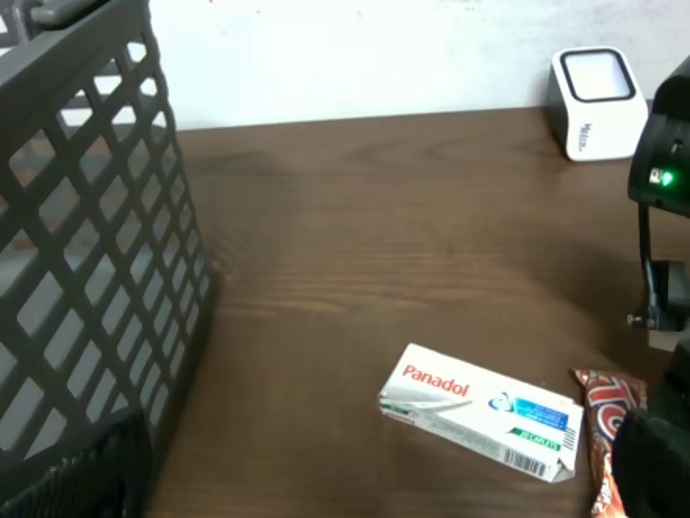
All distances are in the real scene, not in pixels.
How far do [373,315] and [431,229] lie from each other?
12.3 centimetres

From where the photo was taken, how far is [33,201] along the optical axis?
0.204 m

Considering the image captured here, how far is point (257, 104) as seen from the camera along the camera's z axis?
684 millimetres

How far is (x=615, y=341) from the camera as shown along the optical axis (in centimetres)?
38.2

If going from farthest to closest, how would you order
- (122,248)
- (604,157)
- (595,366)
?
(604,157), (595,366), (122,248)

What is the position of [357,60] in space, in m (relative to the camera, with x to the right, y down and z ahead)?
(0.017, -0.250, 0.636)

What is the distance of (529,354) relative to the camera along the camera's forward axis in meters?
0.384

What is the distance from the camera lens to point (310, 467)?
13.42 inches

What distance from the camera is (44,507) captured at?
7.0cm

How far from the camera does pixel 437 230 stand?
0.500 meters

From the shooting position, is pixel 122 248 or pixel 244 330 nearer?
pixel 122 248

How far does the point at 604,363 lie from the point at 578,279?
0.089 meters

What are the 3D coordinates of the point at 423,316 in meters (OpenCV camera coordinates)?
(0.066, 0.049, 0.423)

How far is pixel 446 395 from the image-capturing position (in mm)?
340

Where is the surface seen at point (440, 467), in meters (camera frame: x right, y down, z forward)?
(0.063, 0.137, 0.330)

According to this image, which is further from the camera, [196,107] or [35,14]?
[196,107]

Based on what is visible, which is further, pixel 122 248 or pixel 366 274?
pixel 366 274

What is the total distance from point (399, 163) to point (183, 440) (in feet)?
1.235

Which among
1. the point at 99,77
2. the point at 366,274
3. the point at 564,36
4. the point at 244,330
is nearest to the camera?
the point at 99,77

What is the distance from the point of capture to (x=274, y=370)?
40.2 cm

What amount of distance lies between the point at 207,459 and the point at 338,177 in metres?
0.340

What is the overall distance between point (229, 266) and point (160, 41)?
0.330 m

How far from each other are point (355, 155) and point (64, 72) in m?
0.432
